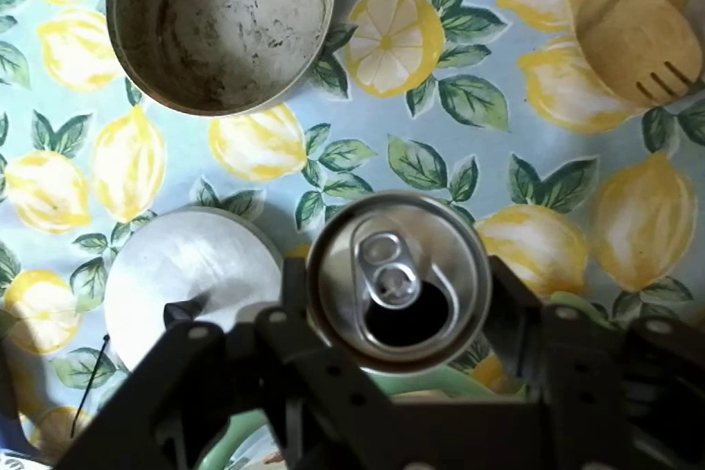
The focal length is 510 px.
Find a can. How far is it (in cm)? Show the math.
Position in the image: (397, 264)
Edge pixels: (308, 283), (491, 283)
Size in the image = 491 - 308 = 183 px
Actual size: about 5.2 cm
Depth = focal length * actual size / size in the image = 510 * 5.2 / 183 = 14.5 cm
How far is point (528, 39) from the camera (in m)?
0.359
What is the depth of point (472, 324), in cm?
14.4
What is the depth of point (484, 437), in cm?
8.7
